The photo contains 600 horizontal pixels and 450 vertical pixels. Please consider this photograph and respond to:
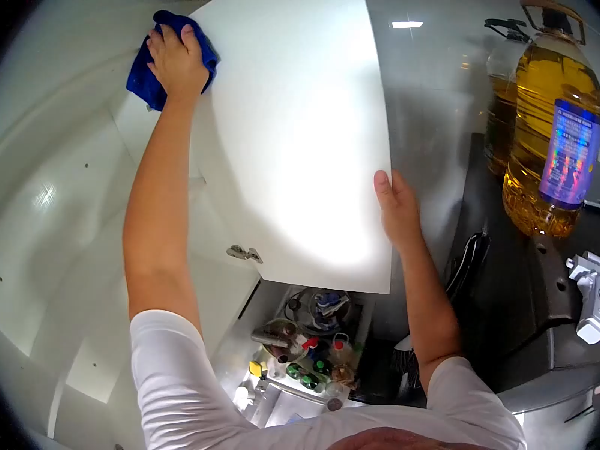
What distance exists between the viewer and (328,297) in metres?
1.230

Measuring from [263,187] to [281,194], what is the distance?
3.6cm

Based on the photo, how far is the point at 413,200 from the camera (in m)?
0.345

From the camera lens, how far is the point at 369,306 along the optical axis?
4.175ft

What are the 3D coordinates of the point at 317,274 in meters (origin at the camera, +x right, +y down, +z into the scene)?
(0.042, 0.120, 0.554)

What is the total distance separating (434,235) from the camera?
783mm

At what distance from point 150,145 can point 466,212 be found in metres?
0.882

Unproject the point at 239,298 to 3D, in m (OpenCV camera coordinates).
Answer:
(-0.179, 0.213, 0.638)

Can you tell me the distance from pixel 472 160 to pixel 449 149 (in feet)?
0.295

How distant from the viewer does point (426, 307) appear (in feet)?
1.063

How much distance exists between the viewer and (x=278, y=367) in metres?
1.149

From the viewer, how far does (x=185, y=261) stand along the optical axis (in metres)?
0.262

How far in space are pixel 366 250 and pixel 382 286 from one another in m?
0.134

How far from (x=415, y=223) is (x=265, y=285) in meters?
1.006

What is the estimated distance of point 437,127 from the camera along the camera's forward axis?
55.2cm

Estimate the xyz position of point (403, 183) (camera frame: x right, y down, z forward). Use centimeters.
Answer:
(17.0, -6.9, 35.1)

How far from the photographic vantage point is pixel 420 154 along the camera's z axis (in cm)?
63.0

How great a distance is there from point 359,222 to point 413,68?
0.527 m
